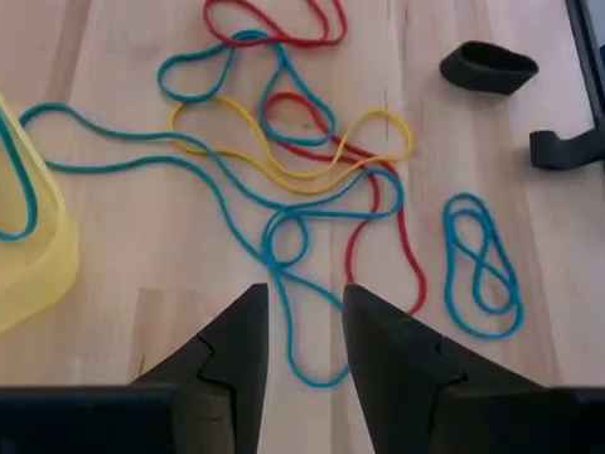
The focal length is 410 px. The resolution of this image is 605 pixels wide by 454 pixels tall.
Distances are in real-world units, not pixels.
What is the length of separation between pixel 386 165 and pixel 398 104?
4.4cm

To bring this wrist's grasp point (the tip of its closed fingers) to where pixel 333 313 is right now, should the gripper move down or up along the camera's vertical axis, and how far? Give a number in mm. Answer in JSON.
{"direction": "down", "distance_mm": 20}

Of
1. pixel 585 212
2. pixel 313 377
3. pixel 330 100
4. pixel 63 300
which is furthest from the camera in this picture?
pixel 585 212

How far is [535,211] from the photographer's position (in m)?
0.245

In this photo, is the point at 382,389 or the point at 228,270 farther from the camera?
the point at 228,270

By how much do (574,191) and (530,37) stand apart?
0.114 meters

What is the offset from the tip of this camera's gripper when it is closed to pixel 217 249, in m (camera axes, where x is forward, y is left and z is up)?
(0.075, 0.041, 0.010)

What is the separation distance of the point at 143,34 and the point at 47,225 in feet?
0.367

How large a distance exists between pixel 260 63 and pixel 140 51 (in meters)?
0.063

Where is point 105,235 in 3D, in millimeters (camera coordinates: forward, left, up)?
(172, 86, -4)

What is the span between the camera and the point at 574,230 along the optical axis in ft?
0.818

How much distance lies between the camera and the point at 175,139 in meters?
0.194

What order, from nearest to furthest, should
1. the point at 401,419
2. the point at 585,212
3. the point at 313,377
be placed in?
the point at 401,419, the point at 313,377, the point at 585,212

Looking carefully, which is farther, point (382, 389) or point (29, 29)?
point (29, 29)

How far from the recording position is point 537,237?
240mm

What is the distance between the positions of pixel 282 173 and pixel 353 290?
114 millimetres

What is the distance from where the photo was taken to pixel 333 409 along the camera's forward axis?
17.9 cm

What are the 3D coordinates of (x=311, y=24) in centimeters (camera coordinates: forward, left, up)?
(24.2, -0.5, 11.9)

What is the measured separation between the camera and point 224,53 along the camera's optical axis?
0.218 m

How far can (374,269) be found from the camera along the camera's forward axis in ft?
0.672

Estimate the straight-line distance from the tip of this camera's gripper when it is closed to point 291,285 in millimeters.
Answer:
81

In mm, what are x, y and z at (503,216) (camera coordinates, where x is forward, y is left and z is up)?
(238, -112, 6)

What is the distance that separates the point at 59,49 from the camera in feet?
0.629

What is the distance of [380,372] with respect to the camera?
0.081 meters

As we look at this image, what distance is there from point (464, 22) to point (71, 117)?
0.250 metres

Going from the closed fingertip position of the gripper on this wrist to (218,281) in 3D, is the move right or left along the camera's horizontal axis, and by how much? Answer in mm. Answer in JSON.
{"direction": "left", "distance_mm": 39}
